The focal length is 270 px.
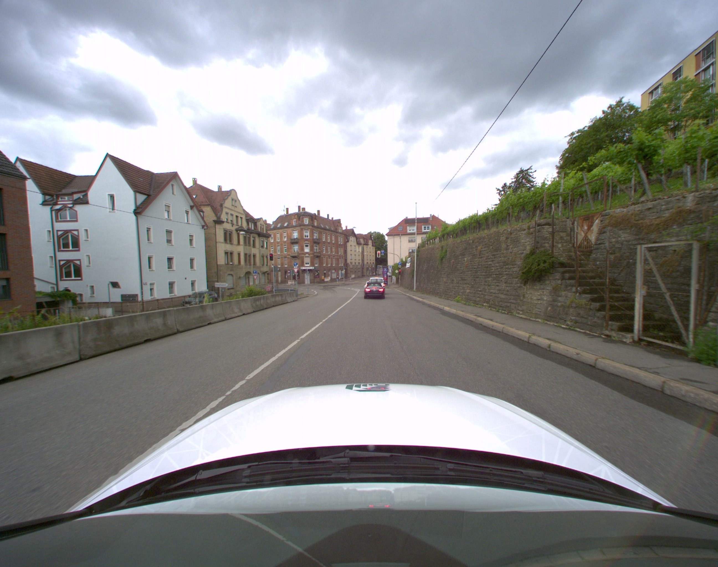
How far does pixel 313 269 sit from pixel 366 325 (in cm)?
6523

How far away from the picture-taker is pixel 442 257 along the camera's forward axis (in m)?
21.7

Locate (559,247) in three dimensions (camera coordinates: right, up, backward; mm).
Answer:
(6703, 1166, -9232)

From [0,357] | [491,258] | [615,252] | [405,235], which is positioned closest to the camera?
[0,357]

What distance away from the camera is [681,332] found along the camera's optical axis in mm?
4779

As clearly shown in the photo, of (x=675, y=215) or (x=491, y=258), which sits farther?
(x=491, y=258)

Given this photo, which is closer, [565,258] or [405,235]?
[565,258]

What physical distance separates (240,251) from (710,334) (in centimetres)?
4753

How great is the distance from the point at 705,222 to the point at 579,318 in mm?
3096

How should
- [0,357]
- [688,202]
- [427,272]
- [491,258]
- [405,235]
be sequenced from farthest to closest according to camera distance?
1. [405,235]
2. [427,272]
3. [491,258]
4. [688,202]
5. [0,357]

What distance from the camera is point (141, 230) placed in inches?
1040

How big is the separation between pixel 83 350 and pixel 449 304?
14.5 m

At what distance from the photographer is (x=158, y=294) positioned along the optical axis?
92.6 feet

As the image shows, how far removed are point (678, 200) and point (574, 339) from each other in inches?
153

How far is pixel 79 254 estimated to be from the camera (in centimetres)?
2608

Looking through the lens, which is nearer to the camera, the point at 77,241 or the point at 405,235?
the point at 77,241

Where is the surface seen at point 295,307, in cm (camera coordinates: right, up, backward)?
(-424, -156, -1667)

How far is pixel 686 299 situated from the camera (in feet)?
18.3

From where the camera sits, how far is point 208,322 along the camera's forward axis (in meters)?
10.6

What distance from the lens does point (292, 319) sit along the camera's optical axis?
11176 millimetres

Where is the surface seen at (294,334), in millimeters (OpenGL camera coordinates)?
(-1984, -1475, -7697)

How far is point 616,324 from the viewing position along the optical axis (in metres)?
5.99

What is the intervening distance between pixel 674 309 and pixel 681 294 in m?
1.26
